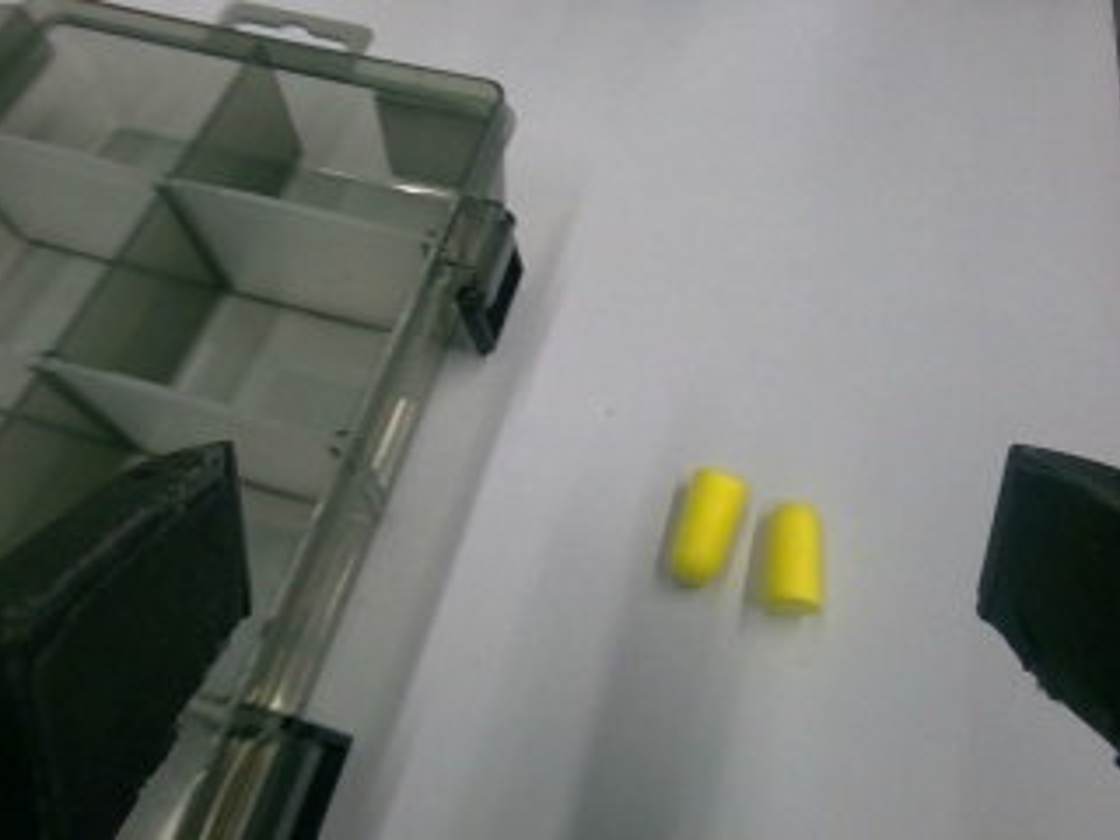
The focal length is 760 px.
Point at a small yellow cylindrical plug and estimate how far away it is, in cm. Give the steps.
Pixel: (719, 491)
Edges: (687, 583), (723, 474)
Span in pixels = √((723 - 687)² + (583 - 474)²) = 115 px
Real span ≈ 2.6 cm
Depth = focal length × real span / span in pixels = 760 × 2.6 / 115 = 17.2 cm
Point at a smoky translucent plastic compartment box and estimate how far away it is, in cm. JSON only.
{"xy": [155, 218], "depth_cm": 16.8}
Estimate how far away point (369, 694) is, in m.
0.16
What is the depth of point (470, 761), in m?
0.16
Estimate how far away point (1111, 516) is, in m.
0.07
